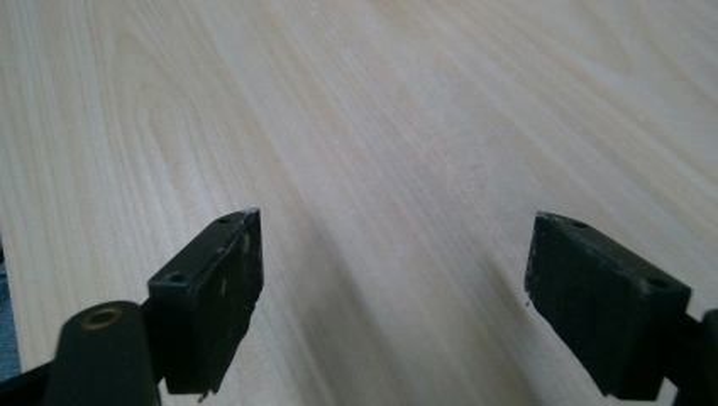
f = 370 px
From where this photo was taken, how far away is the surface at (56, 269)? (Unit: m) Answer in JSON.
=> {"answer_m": 0.136}
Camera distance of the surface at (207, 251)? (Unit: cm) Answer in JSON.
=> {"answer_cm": 7.3}
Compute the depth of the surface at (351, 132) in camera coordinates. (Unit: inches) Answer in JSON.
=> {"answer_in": 5.6}
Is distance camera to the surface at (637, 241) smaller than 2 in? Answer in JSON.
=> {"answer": false}
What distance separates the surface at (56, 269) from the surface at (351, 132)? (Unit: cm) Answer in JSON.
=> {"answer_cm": 12.1}
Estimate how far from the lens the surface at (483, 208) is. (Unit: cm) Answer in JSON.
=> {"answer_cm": 12.8}
